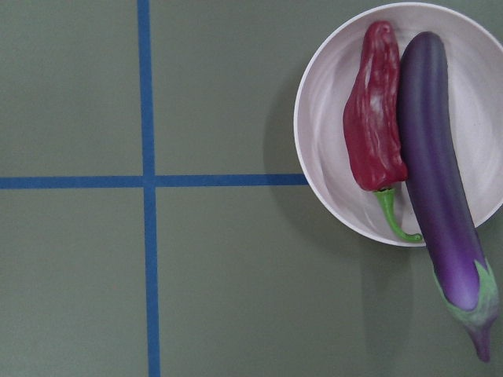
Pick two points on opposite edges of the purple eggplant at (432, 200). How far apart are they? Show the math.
Real size ≈ 3.8 cm
Endpoints: (413, 205), (464, 194)
Size in pixels = sqrt((464 - 413)^2 + (205 - 194)^2) = 52 px
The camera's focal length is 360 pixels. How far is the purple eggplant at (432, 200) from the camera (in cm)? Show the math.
Depth = focal length * real size / size in pixels = 360 * 3.8 / 52 = 26.3 cm
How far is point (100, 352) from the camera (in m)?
0.311
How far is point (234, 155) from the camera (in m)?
0.314
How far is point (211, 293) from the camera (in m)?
0.316
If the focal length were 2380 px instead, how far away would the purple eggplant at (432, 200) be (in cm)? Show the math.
Depth = focal length * real size / size in pixels = 2380 * 3.8 / 52 = 173.9 cm
